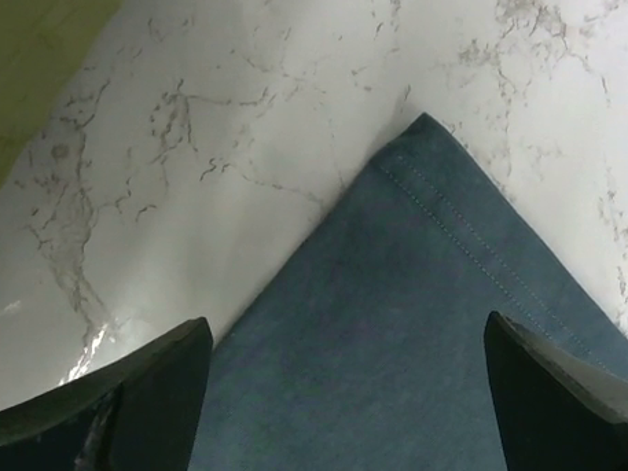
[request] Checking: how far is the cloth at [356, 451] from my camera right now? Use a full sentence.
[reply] The image puts the cloth at [356, 451] at a depth of 17.3 centimeters.
